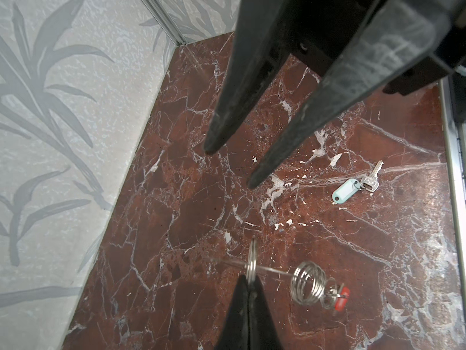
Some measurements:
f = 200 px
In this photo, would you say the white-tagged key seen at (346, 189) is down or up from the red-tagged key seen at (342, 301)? up
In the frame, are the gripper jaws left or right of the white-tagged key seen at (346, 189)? left
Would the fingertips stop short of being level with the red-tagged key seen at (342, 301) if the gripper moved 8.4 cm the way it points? yes
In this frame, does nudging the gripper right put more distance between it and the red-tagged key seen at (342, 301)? no
